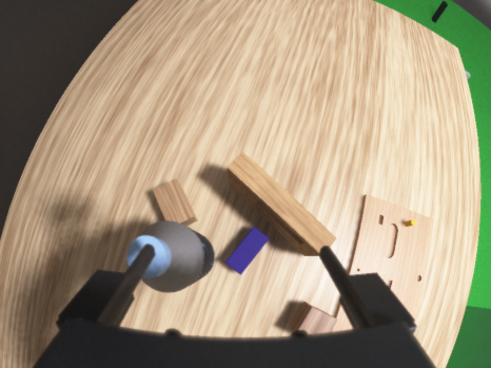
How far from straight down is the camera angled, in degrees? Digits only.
16

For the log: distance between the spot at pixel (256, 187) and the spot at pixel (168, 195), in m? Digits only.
0.114

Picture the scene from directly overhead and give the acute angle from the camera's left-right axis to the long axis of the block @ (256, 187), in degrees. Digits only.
44

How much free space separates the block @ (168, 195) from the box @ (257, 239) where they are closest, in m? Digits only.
0.064

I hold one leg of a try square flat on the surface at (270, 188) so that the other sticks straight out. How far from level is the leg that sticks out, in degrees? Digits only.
90

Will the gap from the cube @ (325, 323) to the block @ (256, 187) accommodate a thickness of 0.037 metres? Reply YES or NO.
YES

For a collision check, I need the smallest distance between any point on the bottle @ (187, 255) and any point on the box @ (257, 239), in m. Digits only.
0.015

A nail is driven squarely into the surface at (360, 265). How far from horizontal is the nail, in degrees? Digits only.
89

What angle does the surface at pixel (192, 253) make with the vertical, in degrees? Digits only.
31

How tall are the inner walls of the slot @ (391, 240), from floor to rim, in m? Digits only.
0.006

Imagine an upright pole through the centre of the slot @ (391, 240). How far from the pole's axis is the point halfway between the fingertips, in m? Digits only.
0.222

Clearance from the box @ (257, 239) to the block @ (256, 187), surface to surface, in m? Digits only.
0.018

